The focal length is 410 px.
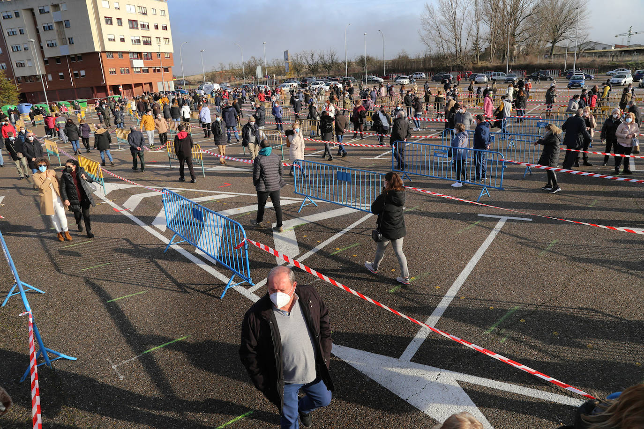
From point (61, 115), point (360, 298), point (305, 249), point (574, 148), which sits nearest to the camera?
point (360, 298)

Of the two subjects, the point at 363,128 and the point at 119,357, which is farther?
the point at 363,128

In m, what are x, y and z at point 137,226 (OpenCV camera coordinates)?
(-4.38, 0.29, 9.64)

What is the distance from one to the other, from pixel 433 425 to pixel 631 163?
43.5 feet

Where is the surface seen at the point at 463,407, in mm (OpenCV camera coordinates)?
(1430, 1946, 4109)

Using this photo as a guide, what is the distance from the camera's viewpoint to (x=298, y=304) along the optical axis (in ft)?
11.2

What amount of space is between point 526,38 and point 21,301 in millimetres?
87263

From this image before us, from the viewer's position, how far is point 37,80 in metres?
68.3

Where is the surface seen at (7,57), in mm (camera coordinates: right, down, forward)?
(-53575, -26728, 69438)

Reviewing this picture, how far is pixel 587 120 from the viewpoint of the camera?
12.9 m

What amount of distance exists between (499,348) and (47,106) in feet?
172

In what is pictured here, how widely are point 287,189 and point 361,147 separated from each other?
6.83 m

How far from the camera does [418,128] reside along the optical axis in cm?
2156

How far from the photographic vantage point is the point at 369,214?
9695 mm

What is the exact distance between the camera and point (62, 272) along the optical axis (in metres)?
7.56

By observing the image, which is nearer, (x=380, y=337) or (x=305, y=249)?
(x=380, y=337)

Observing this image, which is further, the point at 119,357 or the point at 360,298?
the point at 360,298

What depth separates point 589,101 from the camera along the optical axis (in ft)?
66.7

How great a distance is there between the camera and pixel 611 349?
4.79 meters

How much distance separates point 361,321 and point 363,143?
13857 millimetres

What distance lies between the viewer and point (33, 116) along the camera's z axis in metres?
37.1

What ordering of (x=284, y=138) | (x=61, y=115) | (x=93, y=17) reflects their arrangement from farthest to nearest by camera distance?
1. (x=93, y=17)
2. (x=61, y=115)
3. (x=284, y=138)

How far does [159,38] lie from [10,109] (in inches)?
1815
